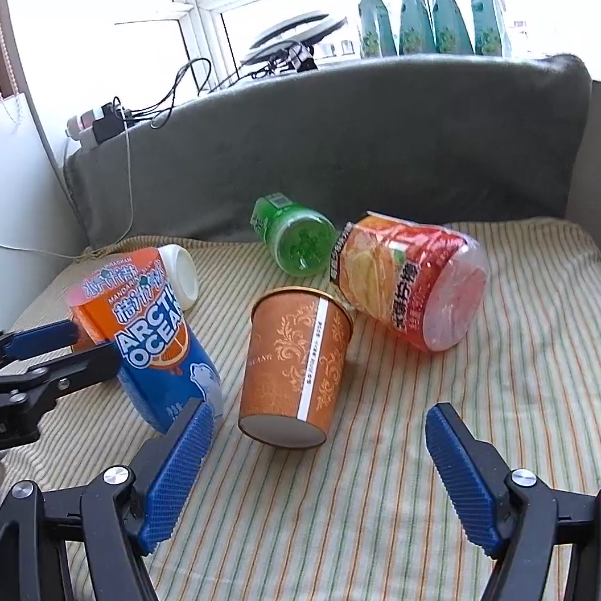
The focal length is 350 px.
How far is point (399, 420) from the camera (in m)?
0.21
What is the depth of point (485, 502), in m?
0.07
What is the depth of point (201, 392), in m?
0.21
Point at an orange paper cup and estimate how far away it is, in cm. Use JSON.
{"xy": [295, 365], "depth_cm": 19.2}
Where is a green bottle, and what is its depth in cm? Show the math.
Pixel: (295, 234)
Edges: (276, 264), (305, 206)
Span in the image = sqrt((305 - 276)^2 + (264 - 206)^2) = 65 px
Real span: about 6.3 cm
Distance from the camera = focal length * real span / span in the image = 350 * 6.3 / 65 = 33.9 cm
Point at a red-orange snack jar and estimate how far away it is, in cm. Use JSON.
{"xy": [411, 285], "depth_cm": 20.6}
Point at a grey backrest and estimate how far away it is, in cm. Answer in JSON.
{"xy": [371, 143], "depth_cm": 37.7}
